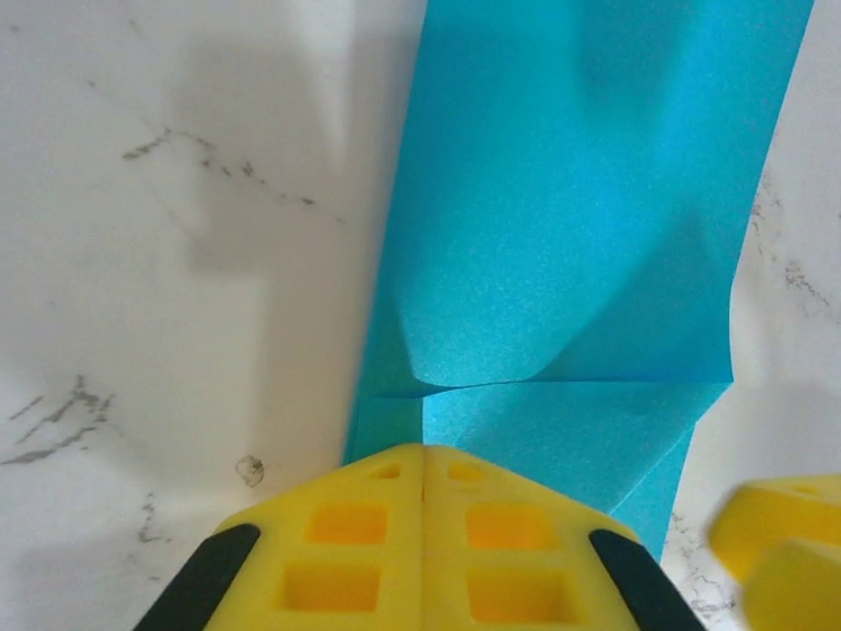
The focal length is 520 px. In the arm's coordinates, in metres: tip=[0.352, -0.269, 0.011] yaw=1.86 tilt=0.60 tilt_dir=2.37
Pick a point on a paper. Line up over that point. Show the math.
Paper: at (588, 137)
Going straight down, the gripper lands at: (424, 473)
Offset right in the picture ≈ 0.034 m
Offset up in the picture ≈ 0.061 m
Picture right, in the arm's axes = (cos(yaw), sin(yaw)) = (cos(1.86), sin(1.86)) = (-0.285, 0.958)
Picture up, in the arm's axes = (-sin(yaw), cos(yaw)) = (-0.958, -0.285)
Move = offset right · picture right + offset up · picture up = 0.034 · (-0.285, 0.958) + 0.061 · (-0.958, -0.285) = (-0.068, 0.015) m
Goal = tip + move = (0.352, -0.269) + (-0.068, 0.015) = (0.284, -0.254) m
Distance to move = √((-0.068)² + 0.015²) = 0.070 m
Lined up before moving (within 0.02 m)? 0.070 ≥ 0.02, so no
